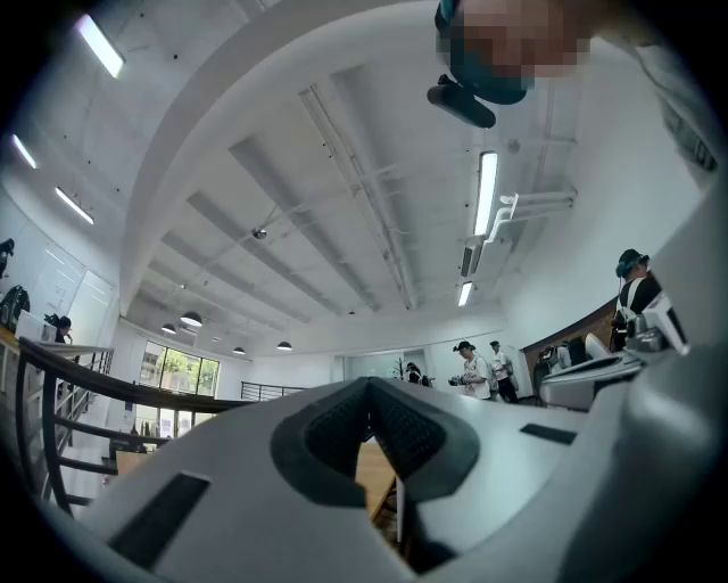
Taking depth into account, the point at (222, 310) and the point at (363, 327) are 5.3 m apart.
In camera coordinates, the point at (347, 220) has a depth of 2.8 m.
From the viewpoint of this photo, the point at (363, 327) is 6.1 m away.
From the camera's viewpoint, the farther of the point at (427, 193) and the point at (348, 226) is the point at (348, 226).
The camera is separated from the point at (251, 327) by 6.5 m.
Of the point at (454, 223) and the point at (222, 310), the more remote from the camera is the point at (222, 310).
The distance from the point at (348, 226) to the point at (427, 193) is 1.4 m.
